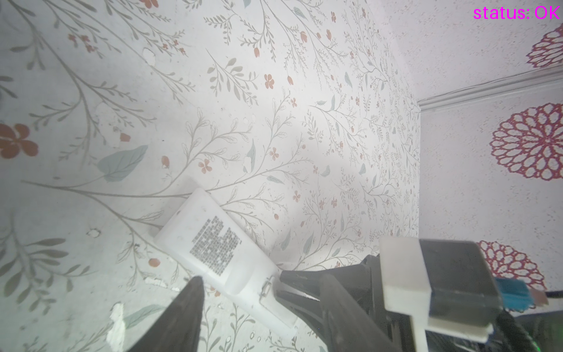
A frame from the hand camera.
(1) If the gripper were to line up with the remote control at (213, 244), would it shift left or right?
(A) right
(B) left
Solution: (B) left
